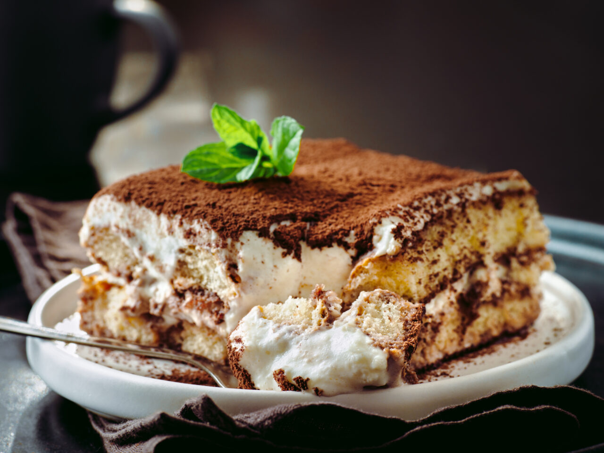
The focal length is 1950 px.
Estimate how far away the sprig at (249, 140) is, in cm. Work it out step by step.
Edges: (183, 159), (296, 159)
Physical span ≈ 3.3 cm
Span in the image = 296 - 183 = 113 px
Depth = focal length × physical span / span in the image = 1950 × 3.3 / 113 = 56.9 cm
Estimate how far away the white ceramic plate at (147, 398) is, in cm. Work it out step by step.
Edges: (24, 344), (596, 341)
Physical span ≈ 16.4 cm
Span in the image = √((596 - 24)² + (344 - 341)²) = 572 px
Depth = focal length × physical span / span in the image = 1950 × 16.4 / 572 = 55.9 cm
